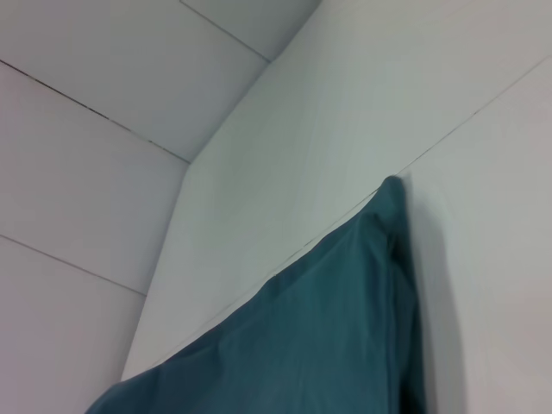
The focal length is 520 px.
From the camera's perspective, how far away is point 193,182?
1225 mm

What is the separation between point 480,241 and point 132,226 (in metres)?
0.961

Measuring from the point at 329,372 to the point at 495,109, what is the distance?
0.801 ft

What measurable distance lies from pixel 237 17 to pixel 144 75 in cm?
27.0

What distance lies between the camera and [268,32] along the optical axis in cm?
104.8

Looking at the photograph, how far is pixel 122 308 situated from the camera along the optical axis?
3.550ft

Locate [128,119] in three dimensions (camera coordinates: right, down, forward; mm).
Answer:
(-369, -217, 1271)

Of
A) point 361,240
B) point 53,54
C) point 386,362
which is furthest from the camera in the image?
point 53,54

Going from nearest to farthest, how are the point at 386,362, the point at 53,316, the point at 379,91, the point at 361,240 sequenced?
the point at 386,362, the point at 361,240, the point at 379,91, the point at 53,316

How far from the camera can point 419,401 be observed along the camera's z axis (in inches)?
13.02

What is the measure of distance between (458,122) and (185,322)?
53.9cm

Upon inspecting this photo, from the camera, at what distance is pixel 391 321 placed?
386 mm

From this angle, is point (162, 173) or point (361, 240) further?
point (162, 173)

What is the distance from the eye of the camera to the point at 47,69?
117.9 centimetres

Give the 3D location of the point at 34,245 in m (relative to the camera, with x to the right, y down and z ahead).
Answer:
(-0.490, 0.072, 1.043)

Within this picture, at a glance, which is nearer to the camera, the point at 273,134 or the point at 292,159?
the point at 292,159

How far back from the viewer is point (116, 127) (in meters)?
1.284

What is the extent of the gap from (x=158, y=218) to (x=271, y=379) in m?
0.805

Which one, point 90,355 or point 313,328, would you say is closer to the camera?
point 313,328

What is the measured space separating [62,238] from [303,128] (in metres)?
0.609

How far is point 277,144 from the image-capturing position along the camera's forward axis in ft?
2.696

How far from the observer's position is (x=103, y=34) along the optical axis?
3.584ft

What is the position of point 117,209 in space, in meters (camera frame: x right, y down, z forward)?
(-0.371, 0.001, 1.188)
